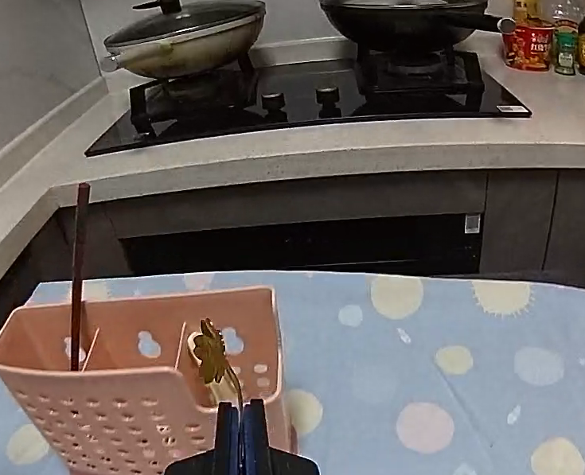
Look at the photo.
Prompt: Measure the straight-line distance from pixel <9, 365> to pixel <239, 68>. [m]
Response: That's roughly 0.793 m.

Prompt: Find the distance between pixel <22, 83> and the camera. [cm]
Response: Looks like 85.9 cm.

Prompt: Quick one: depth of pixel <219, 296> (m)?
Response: It's 0.300 m away.

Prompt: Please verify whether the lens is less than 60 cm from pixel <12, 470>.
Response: yes

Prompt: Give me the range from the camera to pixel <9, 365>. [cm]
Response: The depth is 28.3 cm.

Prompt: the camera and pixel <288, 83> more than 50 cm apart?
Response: yes

